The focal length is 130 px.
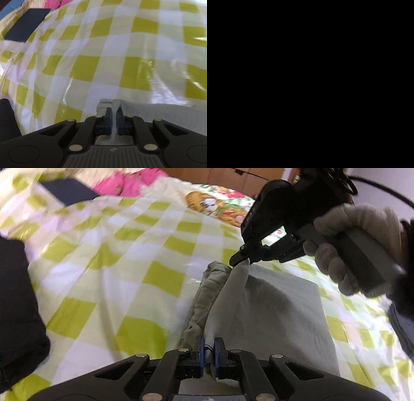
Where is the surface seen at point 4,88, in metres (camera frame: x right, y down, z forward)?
(-0.352, 0.020, 0.351)

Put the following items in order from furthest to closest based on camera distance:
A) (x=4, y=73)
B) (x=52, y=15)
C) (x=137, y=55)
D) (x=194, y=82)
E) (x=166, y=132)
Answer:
(x=52, y=15), (x=4, y=73), (x=137, y=55), (x=194, y=82), (x=166, y=132)

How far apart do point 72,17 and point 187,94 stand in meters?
0.392

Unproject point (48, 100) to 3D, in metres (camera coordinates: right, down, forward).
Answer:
(-0.124, 0.036, 0.266)

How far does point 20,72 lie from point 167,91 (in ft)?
1.344

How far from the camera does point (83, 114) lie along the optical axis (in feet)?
0.735

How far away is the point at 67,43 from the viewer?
32.0 cm

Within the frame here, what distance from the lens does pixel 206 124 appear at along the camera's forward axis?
0.107 meters

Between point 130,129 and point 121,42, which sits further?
point 121,42

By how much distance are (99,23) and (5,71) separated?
1.250ft

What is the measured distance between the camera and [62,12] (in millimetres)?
419

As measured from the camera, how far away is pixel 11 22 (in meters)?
0.445

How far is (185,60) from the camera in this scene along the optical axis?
177 mm

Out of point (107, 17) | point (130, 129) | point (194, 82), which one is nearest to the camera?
point (130, 129)

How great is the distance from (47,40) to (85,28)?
0.147 m

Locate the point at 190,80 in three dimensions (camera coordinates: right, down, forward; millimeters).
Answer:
(134, -5, 164)

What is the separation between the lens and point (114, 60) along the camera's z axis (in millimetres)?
237

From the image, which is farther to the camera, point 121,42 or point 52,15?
point 52,15

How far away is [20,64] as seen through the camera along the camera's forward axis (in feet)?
1.197

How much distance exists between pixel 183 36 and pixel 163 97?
138 millimetres

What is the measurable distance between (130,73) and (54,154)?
183 millimetres

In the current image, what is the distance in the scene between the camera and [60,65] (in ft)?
0.957

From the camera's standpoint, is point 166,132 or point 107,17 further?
point 107,17
